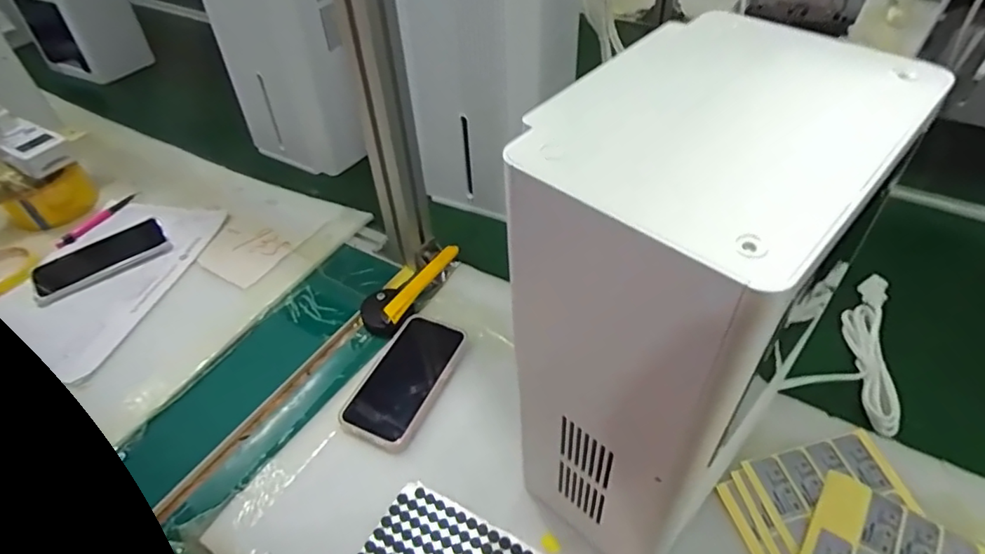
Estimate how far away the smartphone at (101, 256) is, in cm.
74.8
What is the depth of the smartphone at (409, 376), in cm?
58.8
